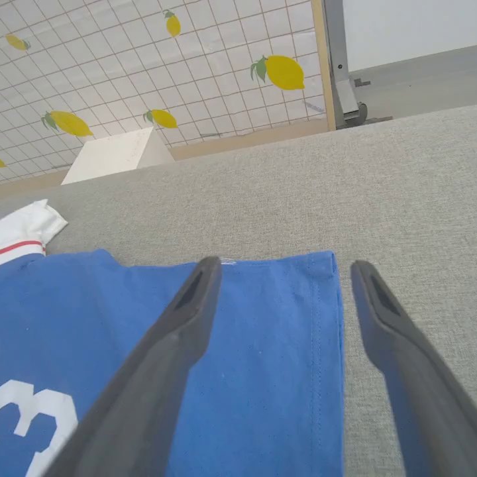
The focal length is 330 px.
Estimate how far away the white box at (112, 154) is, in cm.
89.4
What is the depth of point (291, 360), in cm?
19.6
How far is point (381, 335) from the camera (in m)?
0.080
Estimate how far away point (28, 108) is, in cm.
84.8
